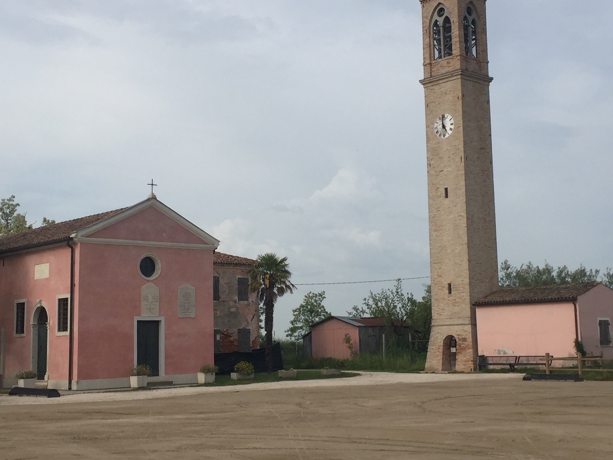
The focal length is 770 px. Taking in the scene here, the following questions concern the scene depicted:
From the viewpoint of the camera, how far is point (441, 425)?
1446cm

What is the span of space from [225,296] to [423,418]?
2698 centimetres

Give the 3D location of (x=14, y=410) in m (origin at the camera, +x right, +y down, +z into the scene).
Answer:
(-7.20, 4.45, 19.10)

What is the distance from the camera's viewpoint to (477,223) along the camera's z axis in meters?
37.6

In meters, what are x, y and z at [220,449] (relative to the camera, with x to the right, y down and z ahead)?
(-1.29, 3.31, 11.66)

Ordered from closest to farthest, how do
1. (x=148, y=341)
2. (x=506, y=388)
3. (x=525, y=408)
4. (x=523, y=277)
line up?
(x=525, y=408) < (x=506, y=388) < (x=148, y=341) < (x=523, y=277)

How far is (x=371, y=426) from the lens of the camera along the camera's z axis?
47.7 ft

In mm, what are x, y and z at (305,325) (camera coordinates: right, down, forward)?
(-75, 7591, 61376)

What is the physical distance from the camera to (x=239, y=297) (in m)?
42.4

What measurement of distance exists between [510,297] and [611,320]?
476cm

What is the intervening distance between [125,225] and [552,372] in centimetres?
1792

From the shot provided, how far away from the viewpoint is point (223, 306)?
41666 millimetres

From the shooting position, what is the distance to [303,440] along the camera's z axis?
41.6 ft

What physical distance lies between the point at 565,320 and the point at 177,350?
17.0 meters

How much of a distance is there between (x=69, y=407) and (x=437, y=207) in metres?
23.1

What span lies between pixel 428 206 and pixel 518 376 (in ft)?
35.9

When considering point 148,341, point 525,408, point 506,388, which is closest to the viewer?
point 525,408

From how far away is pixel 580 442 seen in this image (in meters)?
12.0

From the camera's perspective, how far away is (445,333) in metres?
37.9

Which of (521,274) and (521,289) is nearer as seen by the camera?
(521,289)

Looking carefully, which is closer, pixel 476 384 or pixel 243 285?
pixel 476 384

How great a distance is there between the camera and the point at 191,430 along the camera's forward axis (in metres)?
14.2

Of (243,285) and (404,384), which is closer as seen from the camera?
(404,384)
